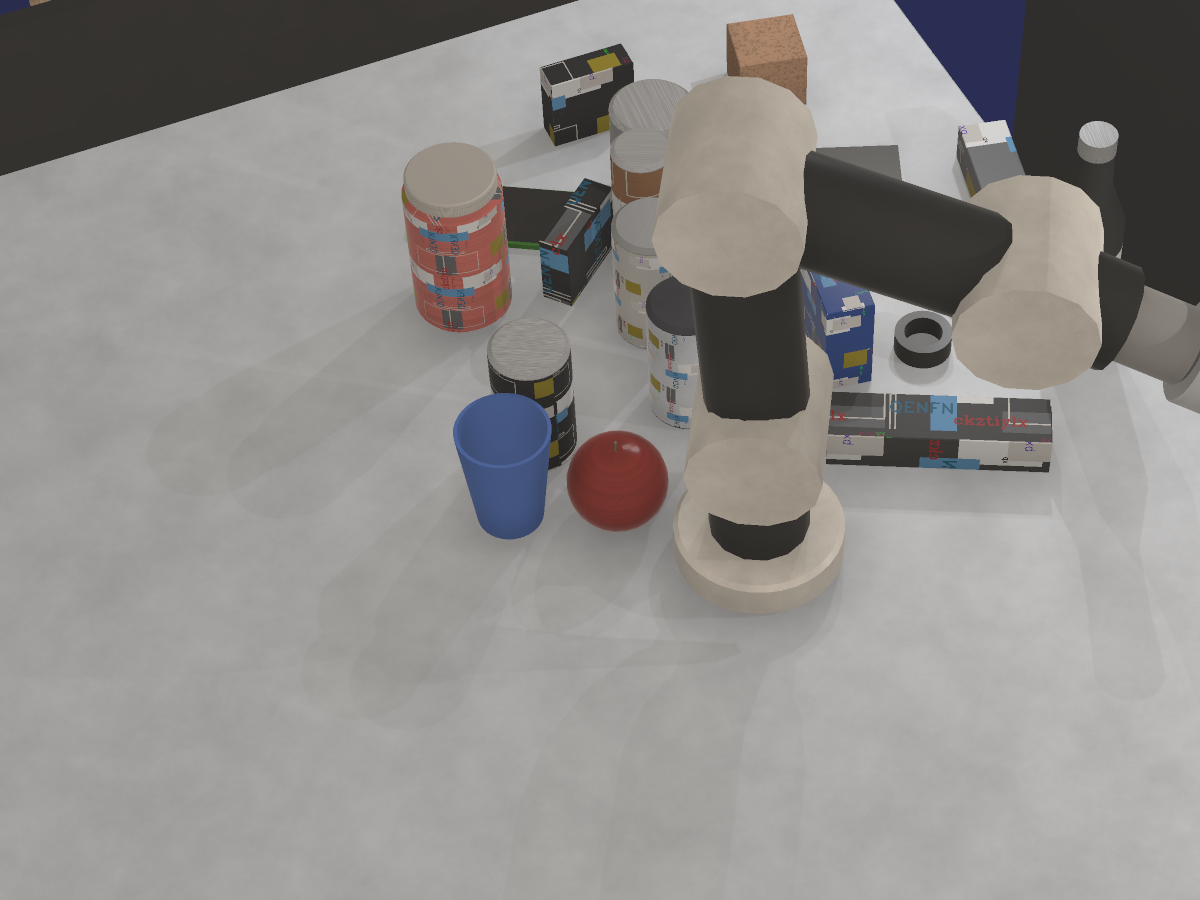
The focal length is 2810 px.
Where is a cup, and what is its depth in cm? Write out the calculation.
Position in the image: (505, 461)
Edges: (502, 393), (502, 538)
Size in the image = 538 − 393 = 145 px
Physical size ≈ 11.8 cm
Depth = focal length × physical size ÷ size in the image = 2810 × 11.8 ÷ 145 = 228.7 cm
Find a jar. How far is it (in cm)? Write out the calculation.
Position in the image: (457, 237)
Edges: (445, 143), (469, 330)
Size in the image = √((469 − 445)² + (330 − 143)²) = 189 px
Physical size ≈ 16.3 cm
Depth = focal length × physical size ÷ size in the image = 2810 × 16.3 ÷ 189 = 242.3 cm
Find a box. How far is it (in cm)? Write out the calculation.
Position in the image: (769, 52)
Edges: (727, 61), (806, 59)
Size in the image = √((806 − 727)² + (61 − 59)²) = 79 px
Physical size ≈ 7.2 cm
Depth = focal length × physical size ÷ size in the image = 2810 × 7.2 ÷ 79 = 256.1 cm
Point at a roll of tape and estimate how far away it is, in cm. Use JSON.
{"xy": [926, 326], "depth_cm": 235.3}
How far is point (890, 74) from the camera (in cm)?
256.7
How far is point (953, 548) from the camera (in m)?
2.21
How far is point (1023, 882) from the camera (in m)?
2.02
